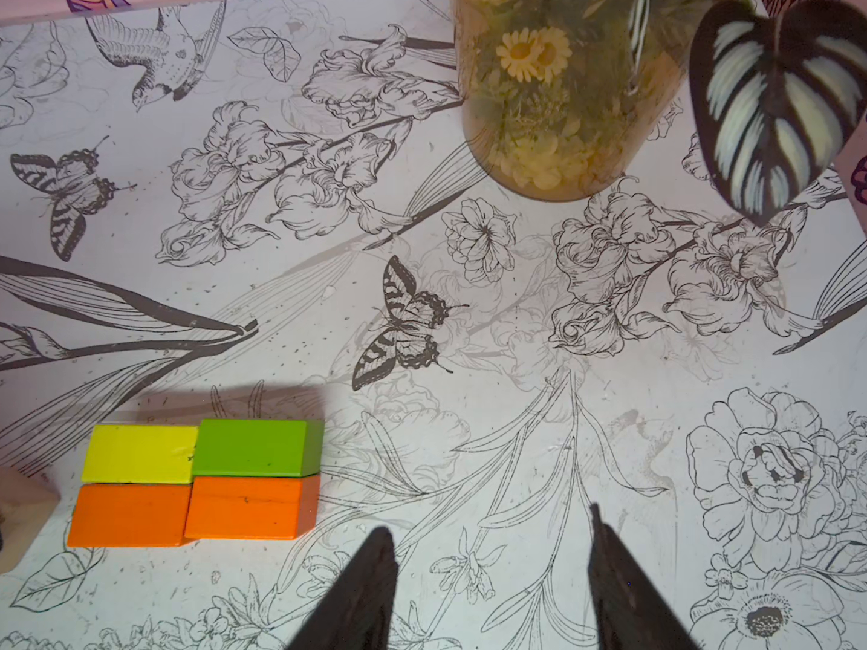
- From the camera's view, which side of the gripper is the green brick @ (241, 448) not on, left or right?
= right
- Which way should the camera pan to bring the green brick @ (241, 448) to the middle of the frame: left or right?
= left
